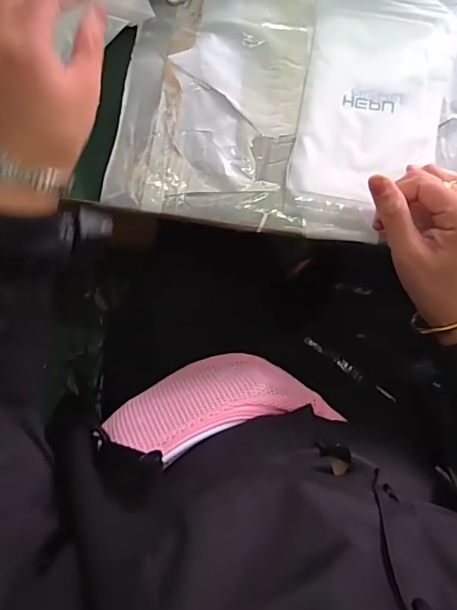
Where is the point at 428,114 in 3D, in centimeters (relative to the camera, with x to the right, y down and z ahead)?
(18.6, -18.0, 41.8)

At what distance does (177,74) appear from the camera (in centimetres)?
42.6

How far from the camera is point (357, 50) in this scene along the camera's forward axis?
0.419 meters

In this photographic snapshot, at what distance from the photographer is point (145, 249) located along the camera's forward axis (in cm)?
66.3

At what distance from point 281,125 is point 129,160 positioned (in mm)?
147

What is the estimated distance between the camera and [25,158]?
1.018 ft

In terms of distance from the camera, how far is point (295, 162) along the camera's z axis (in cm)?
42.1

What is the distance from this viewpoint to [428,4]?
0.421 meters

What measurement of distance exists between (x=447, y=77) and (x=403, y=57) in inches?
1.76

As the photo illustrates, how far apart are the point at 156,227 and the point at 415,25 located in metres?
0.403

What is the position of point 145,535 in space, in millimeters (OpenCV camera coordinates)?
(-38, 100, 247)

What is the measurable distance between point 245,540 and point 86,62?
300mm

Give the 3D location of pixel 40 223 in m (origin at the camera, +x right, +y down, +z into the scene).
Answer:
(-0.135, -0.062, 0.336)

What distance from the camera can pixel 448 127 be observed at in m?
0.419

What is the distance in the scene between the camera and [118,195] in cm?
43.0

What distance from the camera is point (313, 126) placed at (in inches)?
16.55

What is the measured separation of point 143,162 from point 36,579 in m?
0.321
